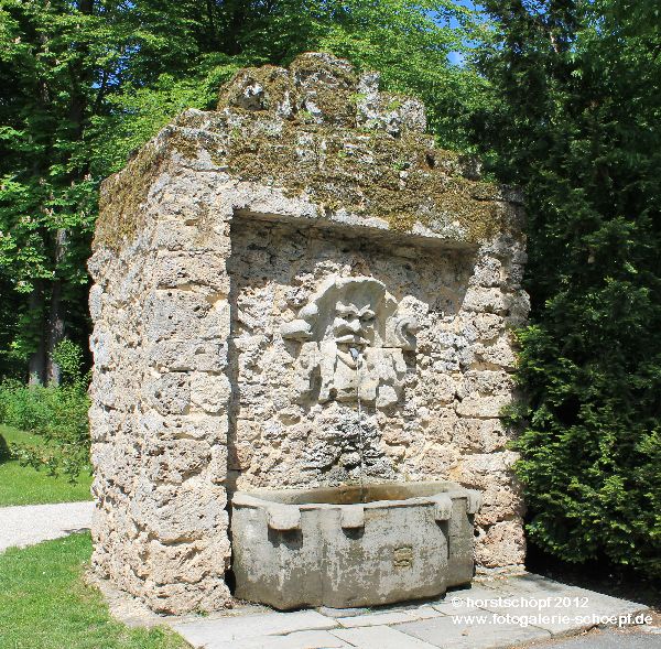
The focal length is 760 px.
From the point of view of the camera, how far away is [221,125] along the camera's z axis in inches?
198

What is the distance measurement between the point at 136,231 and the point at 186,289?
0.91 m

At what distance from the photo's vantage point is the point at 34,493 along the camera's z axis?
37.1 ft

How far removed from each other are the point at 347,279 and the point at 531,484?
204 centimetres

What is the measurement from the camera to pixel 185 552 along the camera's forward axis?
4652 millimetres

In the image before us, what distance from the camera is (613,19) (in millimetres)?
5844

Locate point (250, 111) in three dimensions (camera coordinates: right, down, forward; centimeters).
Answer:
(-55, -147, 526)

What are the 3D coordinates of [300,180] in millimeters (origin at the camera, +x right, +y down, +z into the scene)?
(-207, -986, 5188)

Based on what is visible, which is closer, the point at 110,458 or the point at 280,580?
the point at 280,580

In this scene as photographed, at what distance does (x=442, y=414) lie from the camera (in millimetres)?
5922

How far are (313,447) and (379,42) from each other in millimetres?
11631

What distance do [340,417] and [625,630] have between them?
89.6 inches

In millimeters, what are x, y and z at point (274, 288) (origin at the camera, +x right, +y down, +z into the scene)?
(-393, -257, 5359)

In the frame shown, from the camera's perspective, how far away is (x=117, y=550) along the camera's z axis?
216 inches

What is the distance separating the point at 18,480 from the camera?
482 inches

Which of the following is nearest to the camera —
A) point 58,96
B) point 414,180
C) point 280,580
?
point 280,580

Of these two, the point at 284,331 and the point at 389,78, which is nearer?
the point at 284,331

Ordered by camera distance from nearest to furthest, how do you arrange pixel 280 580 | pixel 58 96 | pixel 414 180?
pixel 280 580, pixel 414 180, pixel 58 96

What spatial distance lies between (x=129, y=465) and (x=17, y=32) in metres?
14.4

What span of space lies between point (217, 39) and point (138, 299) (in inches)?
494

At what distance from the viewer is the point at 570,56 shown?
20.3 feet

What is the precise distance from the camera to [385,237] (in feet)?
18.5

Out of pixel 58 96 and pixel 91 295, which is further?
pixel 58 96
